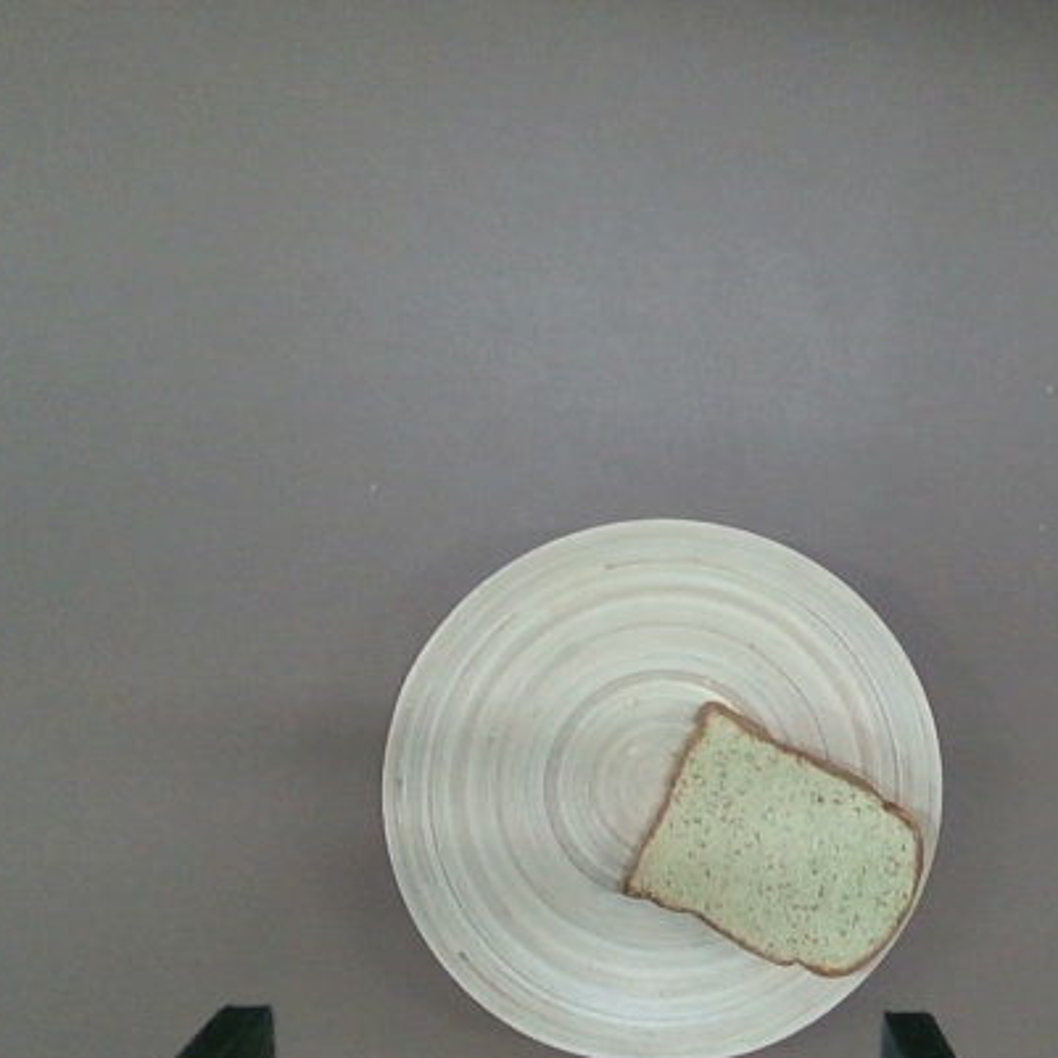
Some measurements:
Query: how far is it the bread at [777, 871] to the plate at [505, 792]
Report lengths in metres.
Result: 0.154 metres
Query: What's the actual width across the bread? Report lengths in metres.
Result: 0.140 metres
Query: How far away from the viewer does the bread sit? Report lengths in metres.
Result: 0.548 metres
